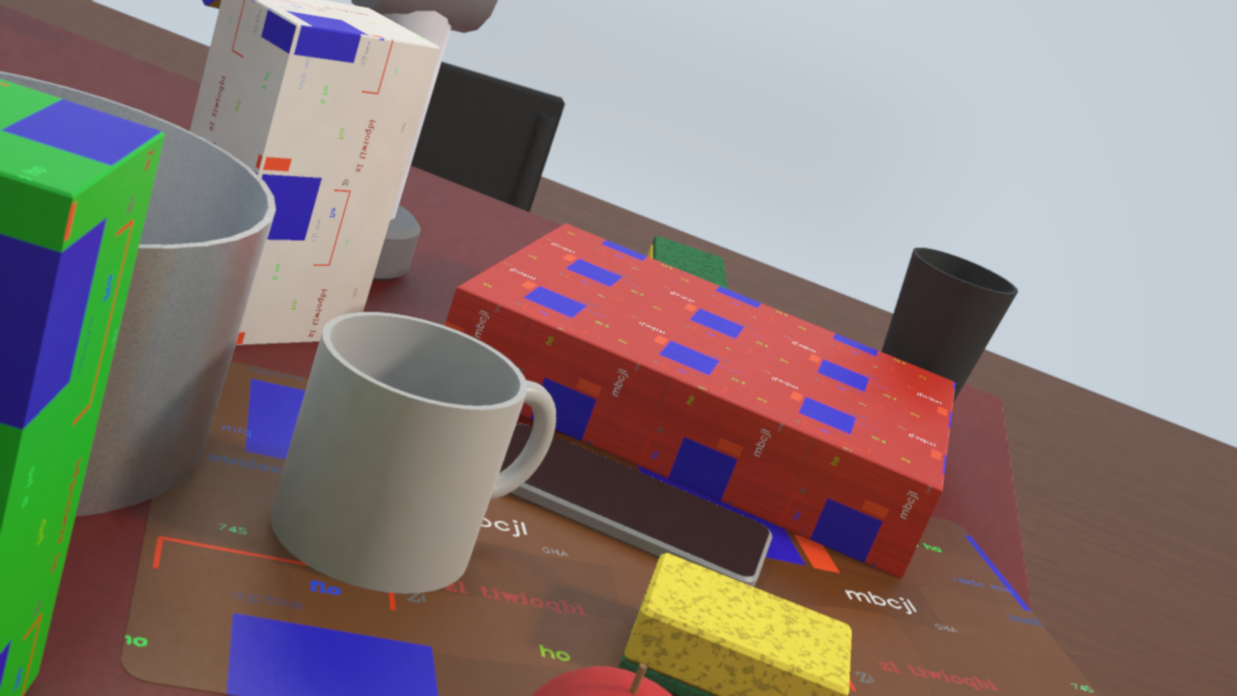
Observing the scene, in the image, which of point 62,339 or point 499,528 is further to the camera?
point 499,528

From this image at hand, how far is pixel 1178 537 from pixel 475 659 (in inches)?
149.16

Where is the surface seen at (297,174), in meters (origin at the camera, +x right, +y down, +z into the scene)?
(-0.162, -0.087, 0.727)

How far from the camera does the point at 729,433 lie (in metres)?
0.762

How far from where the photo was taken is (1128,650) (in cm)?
316.5

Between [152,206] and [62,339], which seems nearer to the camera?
[62,339]

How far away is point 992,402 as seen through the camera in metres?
1.119

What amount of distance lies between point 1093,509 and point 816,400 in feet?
11.115

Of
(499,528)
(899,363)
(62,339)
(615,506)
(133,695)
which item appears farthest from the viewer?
(899,363)

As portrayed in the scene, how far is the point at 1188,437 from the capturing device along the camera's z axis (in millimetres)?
4986

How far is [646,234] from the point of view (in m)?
5.067

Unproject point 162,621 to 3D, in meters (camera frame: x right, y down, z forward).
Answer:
(-0.162, 0.097, 0.515)

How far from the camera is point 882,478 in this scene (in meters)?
0.747

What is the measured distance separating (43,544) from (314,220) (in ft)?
1.157

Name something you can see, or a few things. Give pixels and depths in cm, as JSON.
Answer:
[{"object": "phone", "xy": [641, 509], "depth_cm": 71.1}, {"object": "mug", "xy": [400, 453], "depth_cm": 55.9}]

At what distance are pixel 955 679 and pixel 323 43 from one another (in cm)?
42.7

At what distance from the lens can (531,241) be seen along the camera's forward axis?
3.625 feet

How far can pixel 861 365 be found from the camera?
895 millimetres
